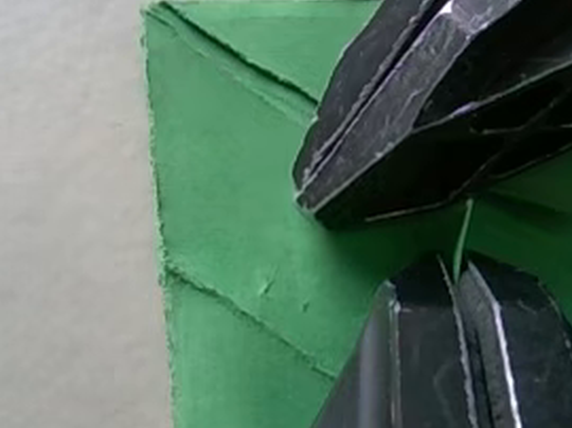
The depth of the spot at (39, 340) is 10.0 centimetres.
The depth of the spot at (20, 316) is 10.2 centimetres.
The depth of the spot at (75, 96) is 11.8 centimetres.
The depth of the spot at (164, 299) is 10.3 centimetres.
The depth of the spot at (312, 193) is 10.1 centimetres.
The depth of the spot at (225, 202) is 11.0 centimetres.
